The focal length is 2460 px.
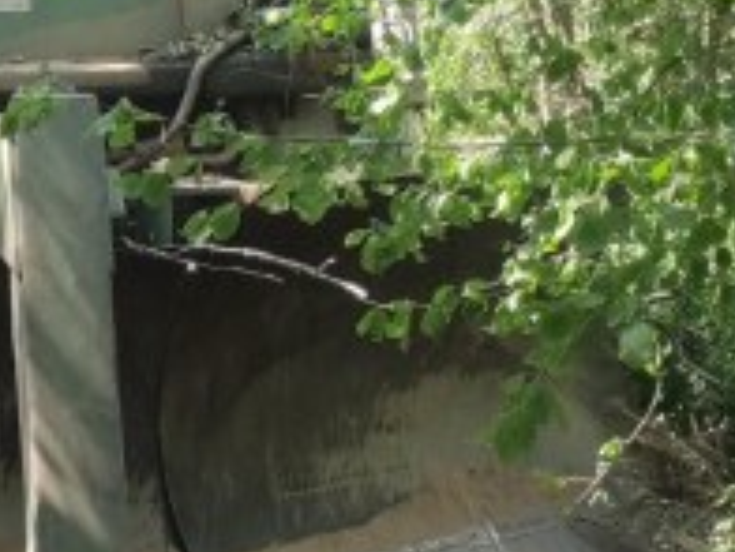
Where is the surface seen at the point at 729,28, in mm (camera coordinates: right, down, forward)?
(635, -439, 4448)

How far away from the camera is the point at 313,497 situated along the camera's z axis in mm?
6068

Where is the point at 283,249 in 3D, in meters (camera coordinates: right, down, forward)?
(-0.21, -0.06, 6.03)

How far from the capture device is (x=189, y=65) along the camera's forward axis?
6891 mm

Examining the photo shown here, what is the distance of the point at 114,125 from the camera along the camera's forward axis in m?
4.00

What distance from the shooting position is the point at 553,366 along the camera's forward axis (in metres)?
3.61

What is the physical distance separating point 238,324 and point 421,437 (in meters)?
0.57

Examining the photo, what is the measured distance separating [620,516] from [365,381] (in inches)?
28.4

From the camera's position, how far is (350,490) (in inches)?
241

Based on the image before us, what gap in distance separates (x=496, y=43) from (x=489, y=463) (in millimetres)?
1495

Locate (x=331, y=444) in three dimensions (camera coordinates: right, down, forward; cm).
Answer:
(-9, 42, 616)

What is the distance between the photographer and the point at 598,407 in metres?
6.56

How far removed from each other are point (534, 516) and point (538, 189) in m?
2.04

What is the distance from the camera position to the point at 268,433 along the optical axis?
6.06m

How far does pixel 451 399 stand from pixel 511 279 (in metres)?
2.55

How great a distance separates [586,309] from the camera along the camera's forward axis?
351 cm

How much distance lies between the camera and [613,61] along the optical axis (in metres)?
4.17
